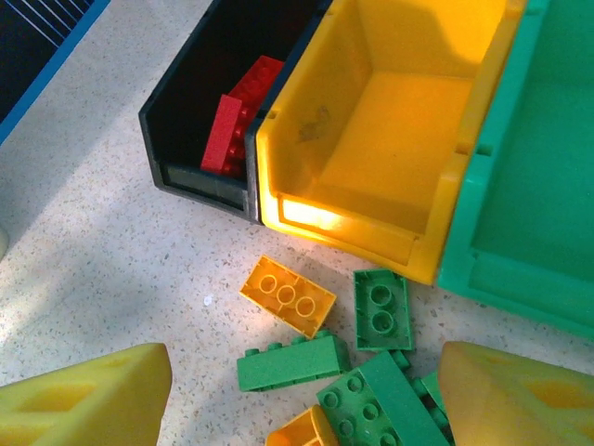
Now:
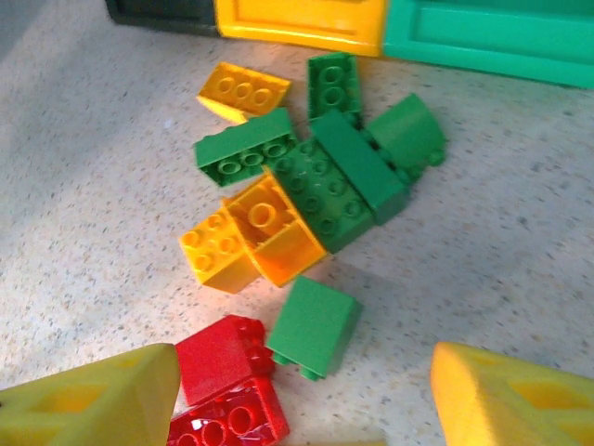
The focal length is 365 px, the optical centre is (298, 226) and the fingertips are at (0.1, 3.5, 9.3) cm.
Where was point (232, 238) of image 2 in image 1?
out of view
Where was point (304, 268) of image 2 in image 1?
out of view
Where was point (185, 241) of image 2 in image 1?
out of view
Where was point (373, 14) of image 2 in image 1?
[429, 254]
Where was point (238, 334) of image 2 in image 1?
out of view
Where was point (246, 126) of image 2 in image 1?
[291, 350]
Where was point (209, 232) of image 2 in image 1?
out of view
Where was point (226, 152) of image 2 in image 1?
[270, 380]
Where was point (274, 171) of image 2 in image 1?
[320, 404]
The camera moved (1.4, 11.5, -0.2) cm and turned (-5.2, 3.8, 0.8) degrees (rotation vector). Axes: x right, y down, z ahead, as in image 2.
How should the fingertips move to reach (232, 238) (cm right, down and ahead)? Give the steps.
In image 1: out of view, so can't triangulate
Depth by eye ≈ 18.7 cm
Right of the camera = (x - centre x) · depth / focal length = (232 - 298) · 18.7 / 365 = -3.4 cm
Down from the camera = (y - centre y) · depth / focal length = (238 - 226) · 18.7 / 365 = 0.6 cm
From the fingertips = (right, down, depth) - fingertips = (-3.4, 0.6, 18.7) - (0.1, 3.5, 9.3) = (-3.5, -2.9, 9.4) cm
Would closing now pinch that exact spot? no
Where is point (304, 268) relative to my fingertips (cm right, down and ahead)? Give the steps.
In image 1: out of view, so can't triangulate
Depth by eye ≈ 19.0 cm
Right of the camera = (x - centre x) · depth / focal length = (304 - 298) · 19.0 / 365 = 0.3 cm
Down from the camera = (y - centre y) · depth / focal length = (268 - 226) · 19.0 / 365 = 2.2 cm
From the fingertips = (right, down, depth) - fingertips = (0.3, 2.2, 19.0) - (0.1, 3.5, 9.3) = (0.2, -1.3, 9.7) cm
Would closing now pinch that exact spot? no
